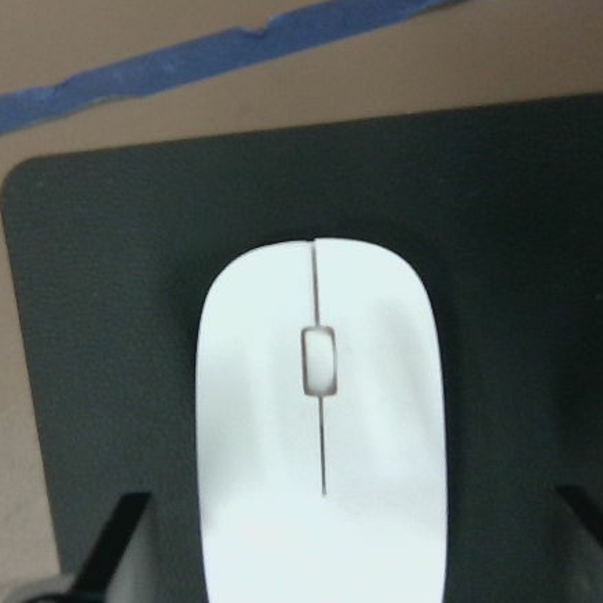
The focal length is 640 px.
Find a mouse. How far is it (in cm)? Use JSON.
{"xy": [322, 455], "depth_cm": 15.7}
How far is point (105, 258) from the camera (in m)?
0.17
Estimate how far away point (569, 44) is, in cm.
16.3
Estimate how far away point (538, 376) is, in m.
0.17
